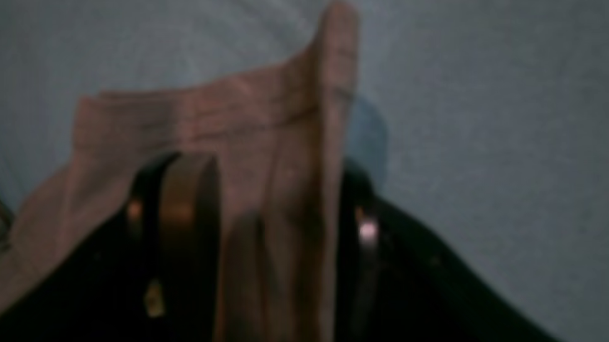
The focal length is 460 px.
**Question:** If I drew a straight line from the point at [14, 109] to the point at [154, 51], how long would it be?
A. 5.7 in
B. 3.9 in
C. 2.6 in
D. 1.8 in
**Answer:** B

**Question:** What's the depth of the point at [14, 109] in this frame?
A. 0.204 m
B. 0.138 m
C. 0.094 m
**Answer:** A

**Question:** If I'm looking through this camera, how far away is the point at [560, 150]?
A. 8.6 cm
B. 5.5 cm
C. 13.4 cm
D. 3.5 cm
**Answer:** A

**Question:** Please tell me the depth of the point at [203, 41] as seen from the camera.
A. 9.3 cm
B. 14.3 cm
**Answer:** B

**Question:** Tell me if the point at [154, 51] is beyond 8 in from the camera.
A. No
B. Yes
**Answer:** A

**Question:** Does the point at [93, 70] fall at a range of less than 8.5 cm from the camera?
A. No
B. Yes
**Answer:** A

